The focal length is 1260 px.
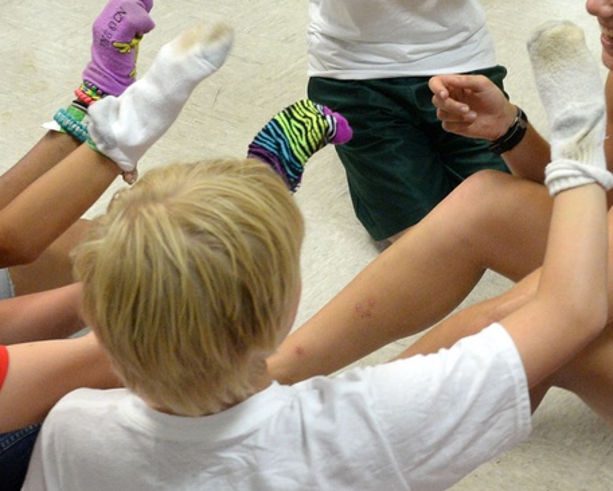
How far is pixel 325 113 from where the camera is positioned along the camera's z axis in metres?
1.60

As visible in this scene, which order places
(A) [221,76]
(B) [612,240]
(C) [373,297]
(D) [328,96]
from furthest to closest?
(A) [221,76] → (D) [328,96] → (C) [373,297] → (B) [612,240]

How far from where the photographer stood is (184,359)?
103 cm

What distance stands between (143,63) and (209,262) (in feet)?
6.80

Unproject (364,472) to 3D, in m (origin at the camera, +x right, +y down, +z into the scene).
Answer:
(0.05, 0.19, 1.09)

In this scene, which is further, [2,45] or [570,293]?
[2,45]

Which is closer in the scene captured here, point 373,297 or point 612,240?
point 612,240

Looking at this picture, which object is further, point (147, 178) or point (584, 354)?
point (584, 354)

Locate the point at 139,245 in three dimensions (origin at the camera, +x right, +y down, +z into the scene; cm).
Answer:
(-13, 0, 101)

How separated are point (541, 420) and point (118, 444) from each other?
0.96 meters

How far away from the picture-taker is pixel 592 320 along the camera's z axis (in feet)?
3.98

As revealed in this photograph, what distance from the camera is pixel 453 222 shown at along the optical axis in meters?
1.66

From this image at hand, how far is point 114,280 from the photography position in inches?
40.5

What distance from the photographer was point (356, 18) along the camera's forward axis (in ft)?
7.34

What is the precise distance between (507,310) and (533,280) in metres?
0.05

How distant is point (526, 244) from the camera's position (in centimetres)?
165

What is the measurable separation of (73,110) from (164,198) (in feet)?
2.22

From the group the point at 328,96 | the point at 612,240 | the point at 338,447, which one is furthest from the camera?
the point at 328,96

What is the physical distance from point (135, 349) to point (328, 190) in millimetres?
1481

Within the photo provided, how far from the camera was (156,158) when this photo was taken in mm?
2592

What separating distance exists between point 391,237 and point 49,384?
3.78 feet

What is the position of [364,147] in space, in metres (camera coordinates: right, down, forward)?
(0.10, -0.17, 2.24)

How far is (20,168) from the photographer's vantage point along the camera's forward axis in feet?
5.86
